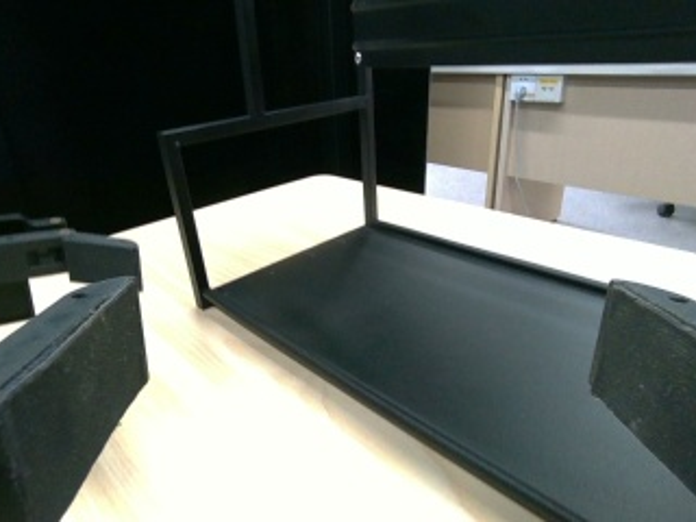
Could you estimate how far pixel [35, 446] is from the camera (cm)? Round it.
6
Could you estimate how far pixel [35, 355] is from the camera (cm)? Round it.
6
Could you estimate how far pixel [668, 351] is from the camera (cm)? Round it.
8
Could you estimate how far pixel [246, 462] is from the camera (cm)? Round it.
24
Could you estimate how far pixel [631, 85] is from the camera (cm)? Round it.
145
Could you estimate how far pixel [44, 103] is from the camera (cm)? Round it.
114
